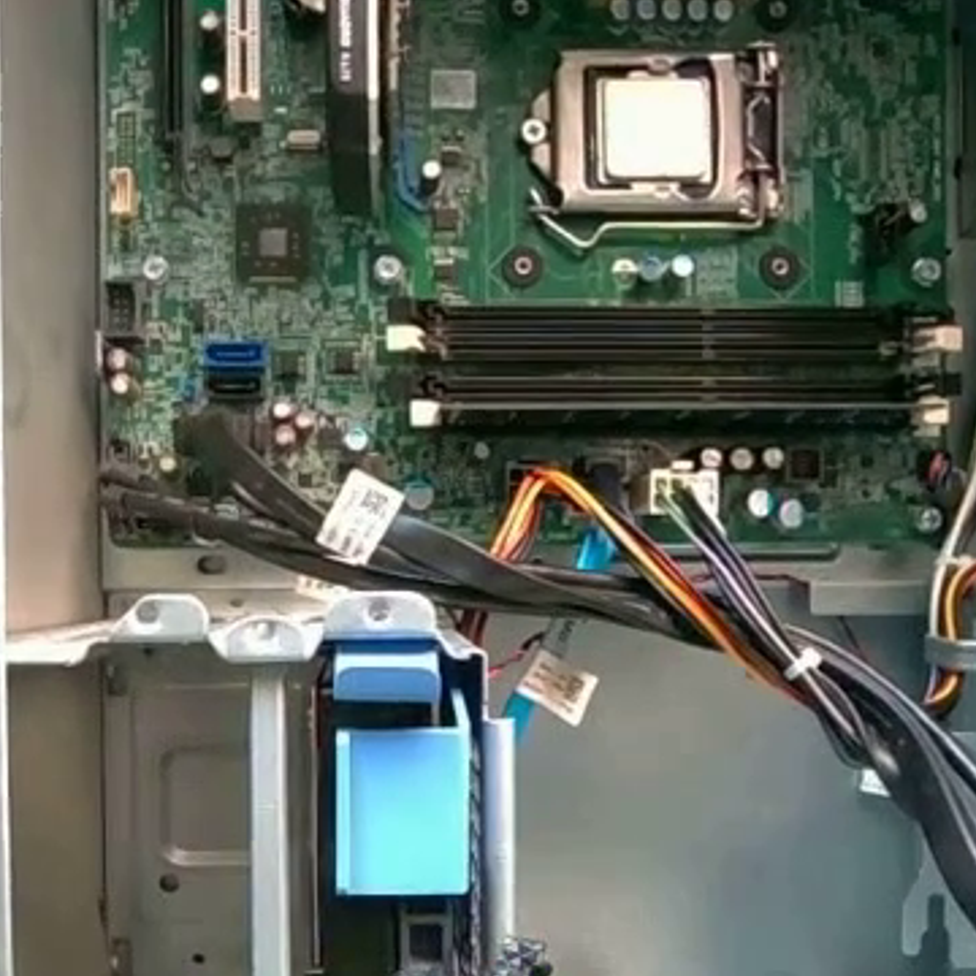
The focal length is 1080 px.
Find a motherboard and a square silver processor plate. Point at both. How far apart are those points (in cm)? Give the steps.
Motherboard: pixel (473, 207), depth ≈ 30.7 cm
Square silver processor plate: pixel (654, 117), depth ≈ 30.2 cm
Gap in the image plane ≈ 5.7 cm
Depth gap = 30.7 − 30.2 = 0.5 cm
Distance = √(gap in the image plane² + depth gap²) = √(5.7² + 0.5²) = 5.7 cm
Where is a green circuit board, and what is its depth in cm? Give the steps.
Pixel: (860, 44)
Opposite edges: (104, 239), (947, 239)
Span in pixels = 947 − 104 = 843 px
Actual span ≈ 24.4 cm
Distance from the camera = focal length × actual span ÷ span in pixels = 1080 × 24.4 ÷ 843 = 31.3 cm
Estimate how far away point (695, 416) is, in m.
0.292
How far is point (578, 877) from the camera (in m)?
0.331
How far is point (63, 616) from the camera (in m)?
0.270
